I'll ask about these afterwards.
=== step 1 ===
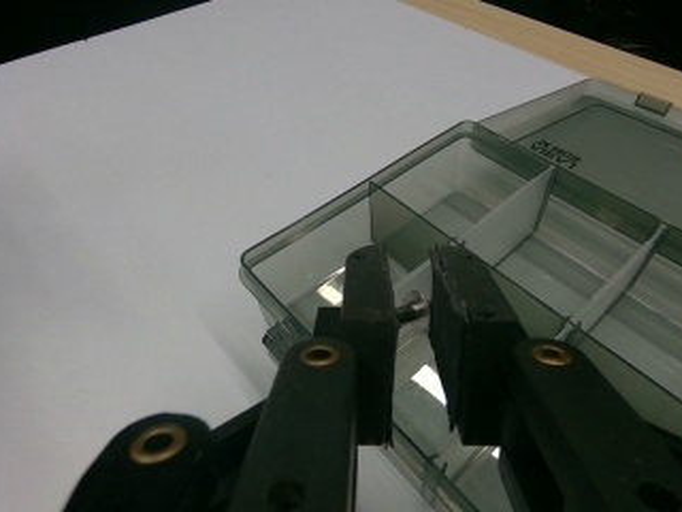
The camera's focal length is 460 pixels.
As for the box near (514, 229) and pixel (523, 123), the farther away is pixel (523, 123).
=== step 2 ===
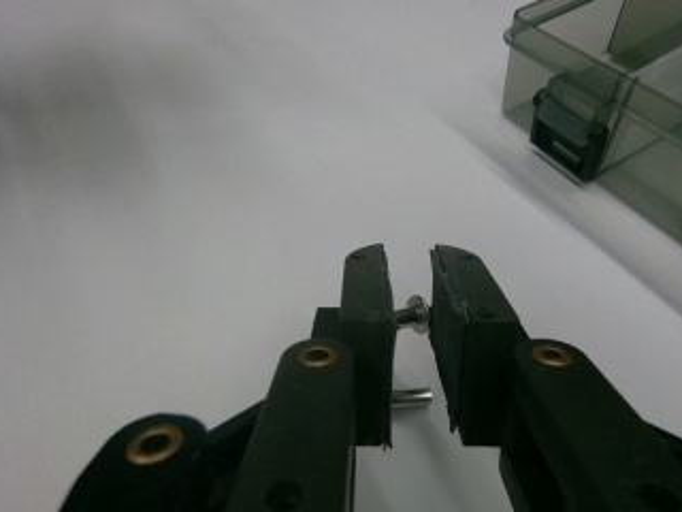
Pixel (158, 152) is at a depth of 199 millimetres.
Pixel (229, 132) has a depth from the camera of 202 millimetres.
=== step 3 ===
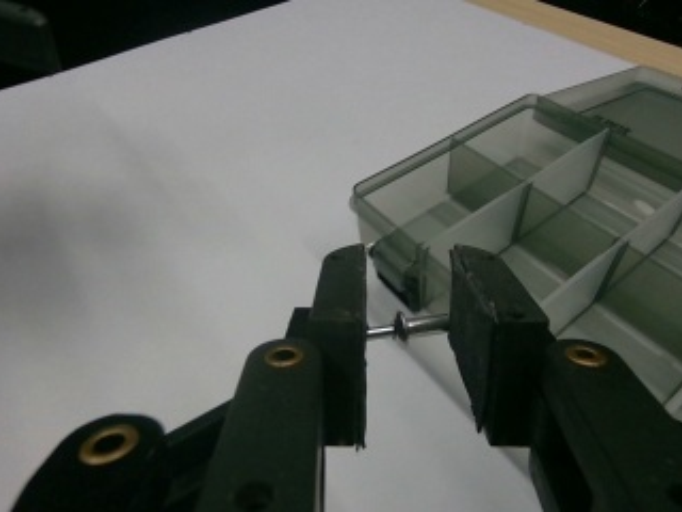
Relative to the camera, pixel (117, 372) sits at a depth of 209 millimetres.
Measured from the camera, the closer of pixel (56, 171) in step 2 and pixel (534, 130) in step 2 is pixel (534, 130) in step 2.
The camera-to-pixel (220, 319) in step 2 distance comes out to 146 millimetres.
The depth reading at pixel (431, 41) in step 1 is 360 millimetres.
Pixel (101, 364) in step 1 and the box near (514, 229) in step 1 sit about 182 millimetres from each other.
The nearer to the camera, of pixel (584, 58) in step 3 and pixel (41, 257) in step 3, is pixel (41, 257) in step 3.
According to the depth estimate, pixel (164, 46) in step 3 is 438 millimetres from the camera.
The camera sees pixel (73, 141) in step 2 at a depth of 211 millimetres.
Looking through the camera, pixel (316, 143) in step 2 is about 190 millimetres away.
